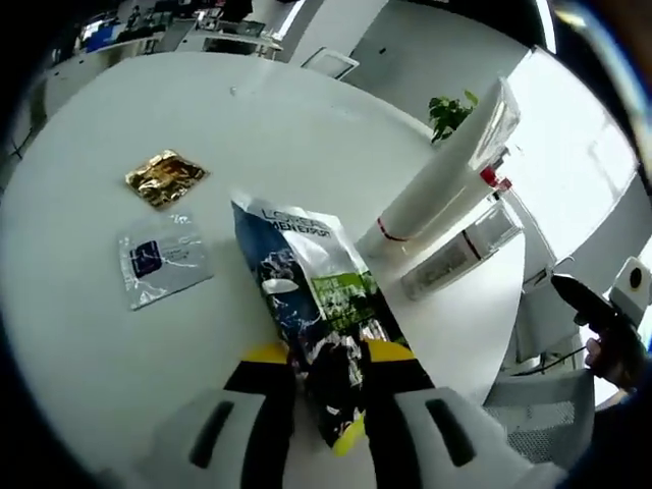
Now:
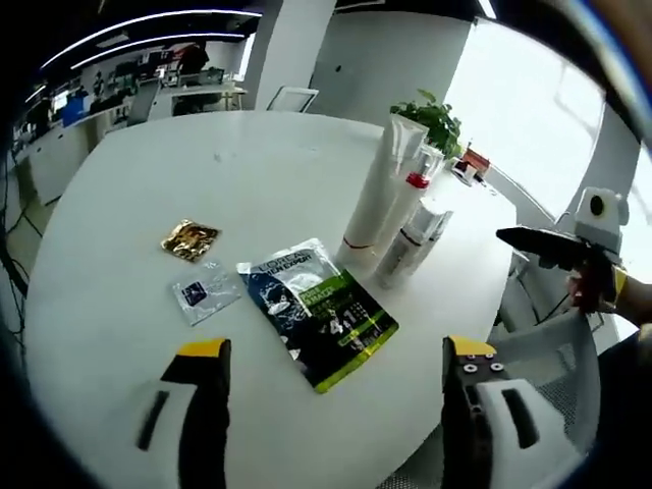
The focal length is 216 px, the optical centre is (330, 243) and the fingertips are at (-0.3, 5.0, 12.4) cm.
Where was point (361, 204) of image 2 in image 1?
[419, 183]
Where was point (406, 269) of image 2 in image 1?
[445, 284]
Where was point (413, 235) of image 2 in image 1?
[477, 244]
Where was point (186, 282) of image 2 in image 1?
[140, 238]
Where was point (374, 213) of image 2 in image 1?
[431, 201]
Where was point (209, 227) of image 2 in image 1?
[195, 165]
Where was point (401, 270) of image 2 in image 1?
[441, 284]
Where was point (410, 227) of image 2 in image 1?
[476, 233]
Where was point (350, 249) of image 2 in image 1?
[384, 238]
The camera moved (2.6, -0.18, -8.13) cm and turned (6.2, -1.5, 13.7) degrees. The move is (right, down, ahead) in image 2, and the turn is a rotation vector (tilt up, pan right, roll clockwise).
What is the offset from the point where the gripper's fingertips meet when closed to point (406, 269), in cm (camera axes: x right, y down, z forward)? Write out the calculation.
Same point in image 1: (445, 284)
Lens distortion: too large to triangulate
Depth by eye ≈ 24.5 cm
Right of the camera ≈ 9.2 cm
Down from the camera ≈ 3.1 cm
Offset = (right, down, depth) - fingertips = (9.2, 3.1, 24.5) - (-0.3, 5.0, 12.4) = (9.5, -1.9, 12.1) cm
Would the fingertips close on that exact spot? no
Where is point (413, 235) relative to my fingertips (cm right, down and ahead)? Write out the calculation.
Same point in image 1: (477, 244)
Lens distortion: too large to triangulate
Depth by eye ≈ 21.1 cm
Right of the camera ≈ 8.5 cm
Down from the camera ≈ -0.8 cm
Offset = (right, down, depth) - fingertips = (8.5, -0.8, 21.1) - (-0.3, 5.0, 12.4) = (8.8, -5.8, 8.7) cm
Would the fingertips close on that exact spot? no
